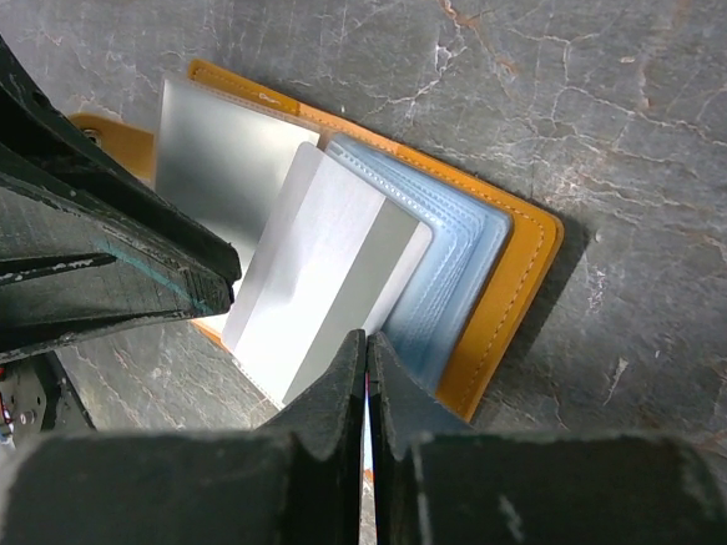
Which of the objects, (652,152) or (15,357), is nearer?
(652,152)

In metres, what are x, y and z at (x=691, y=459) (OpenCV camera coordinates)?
(0.023, 0.013, 0.033)

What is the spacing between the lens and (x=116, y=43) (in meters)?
0.262

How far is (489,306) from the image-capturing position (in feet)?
0.410

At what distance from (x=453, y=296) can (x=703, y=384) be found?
0.197ft

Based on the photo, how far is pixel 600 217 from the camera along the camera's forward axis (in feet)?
0.385

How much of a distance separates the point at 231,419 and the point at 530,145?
16.8 centimetres

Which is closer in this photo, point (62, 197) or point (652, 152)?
point (652, 152)

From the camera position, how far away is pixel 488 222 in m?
0.123

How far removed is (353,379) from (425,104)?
8.7 centimetres

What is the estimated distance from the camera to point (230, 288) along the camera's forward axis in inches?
6.18

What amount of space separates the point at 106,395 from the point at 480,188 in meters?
0.267

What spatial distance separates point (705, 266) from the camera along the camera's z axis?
0.104m

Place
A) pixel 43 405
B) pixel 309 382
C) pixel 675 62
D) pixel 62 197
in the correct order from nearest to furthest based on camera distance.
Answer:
pixel 675 62, pixel 62 197, pixel 309 382, pixel 43 405

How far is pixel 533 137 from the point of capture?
0.126 m

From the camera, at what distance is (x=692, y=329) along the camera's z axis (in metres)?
0.106

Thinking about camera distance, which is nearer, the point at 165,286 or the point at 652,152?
the point at 652,152

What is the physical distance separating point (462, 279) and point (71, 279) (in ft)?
0.373

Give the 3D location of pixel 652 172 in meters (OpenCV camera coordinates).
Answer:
(0.066, -0.023, 0.110)

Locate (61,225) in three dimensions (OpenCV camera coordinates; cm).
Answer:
(-8.4, -1.3, 13.7)

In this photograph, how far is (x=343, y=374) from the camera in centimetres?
10.6

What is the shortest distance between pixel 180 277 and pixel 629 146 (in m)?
0.127

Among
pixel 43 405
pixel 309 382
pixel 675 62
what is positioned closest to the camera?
pixel 675 62
